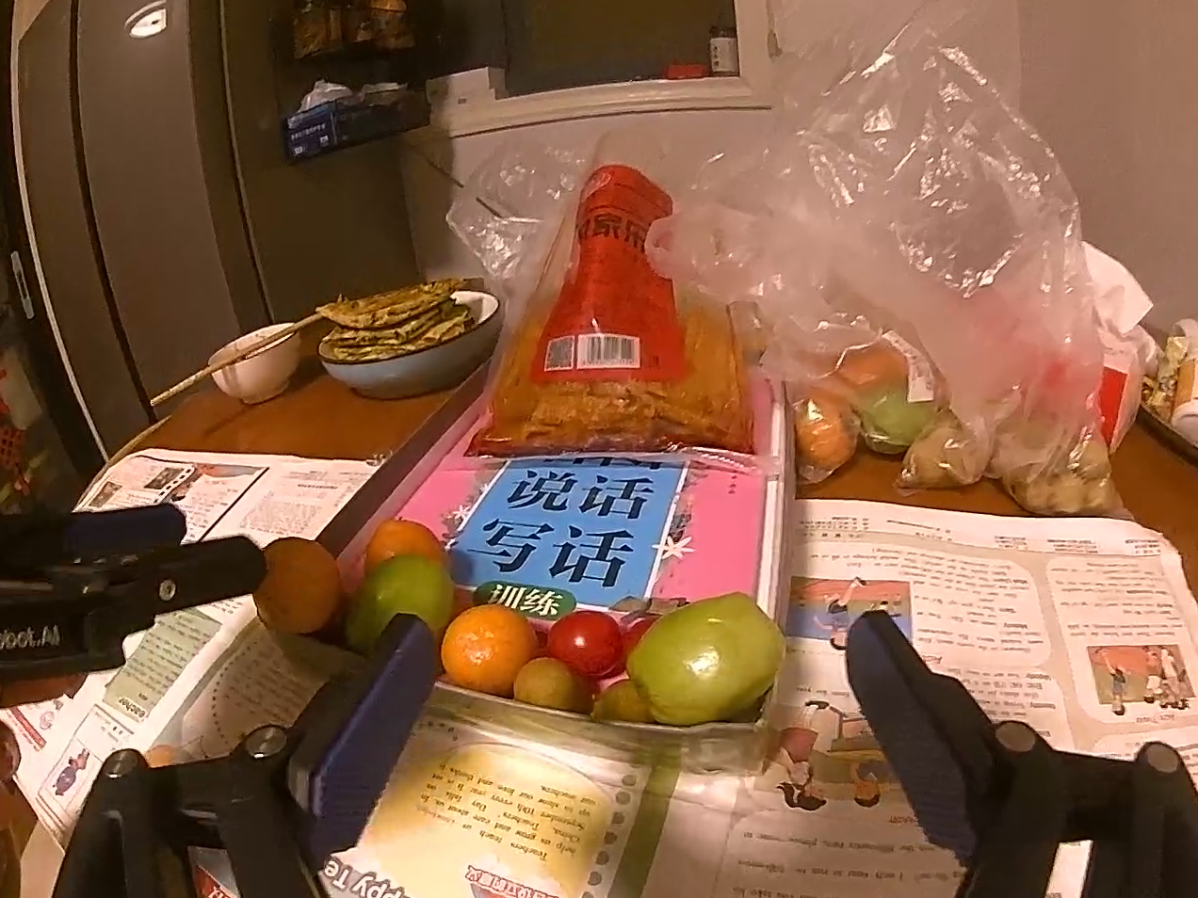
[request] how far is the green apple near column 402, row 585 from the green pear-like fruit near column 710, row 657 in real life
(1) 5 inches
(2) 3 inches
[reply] 1
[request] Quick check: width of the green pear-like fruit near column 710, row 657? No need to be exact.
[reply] 2 inches.
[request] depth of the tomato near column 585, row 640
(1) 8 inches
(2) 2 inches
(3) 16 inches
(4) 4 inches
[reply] 1
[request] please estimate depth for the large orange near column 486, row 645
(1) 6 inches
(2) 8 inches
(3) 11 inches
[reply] 2
